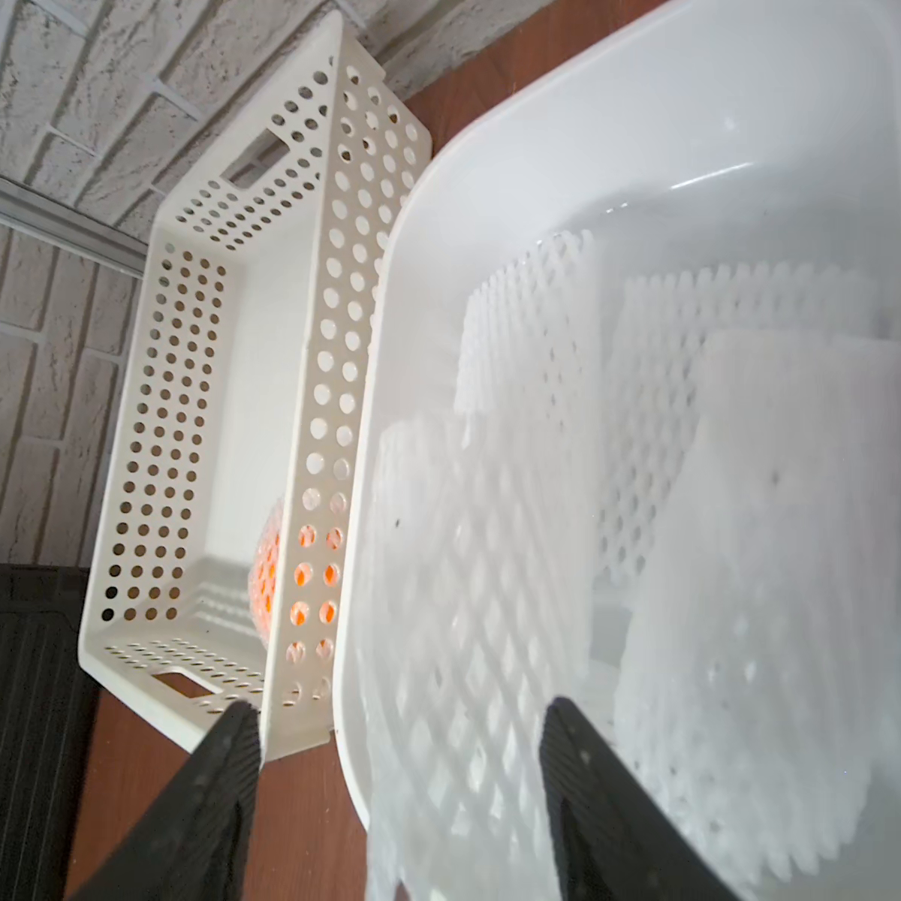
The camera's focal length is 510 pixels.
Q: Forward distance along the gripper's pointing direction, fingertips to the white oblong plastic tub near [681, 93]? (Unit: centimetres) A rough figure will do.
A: 13
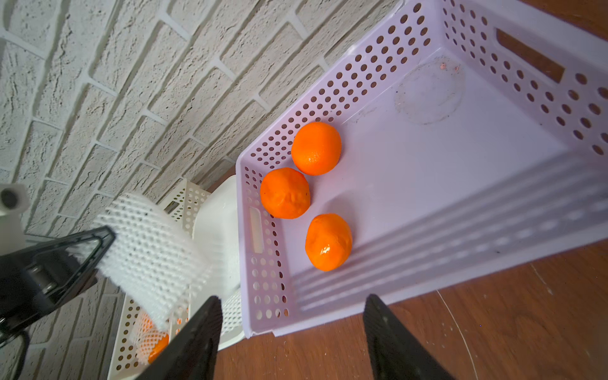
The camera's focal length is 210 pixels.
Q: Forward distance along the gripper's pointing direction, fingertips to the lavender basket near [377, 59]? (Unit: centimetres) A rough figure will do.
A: 25
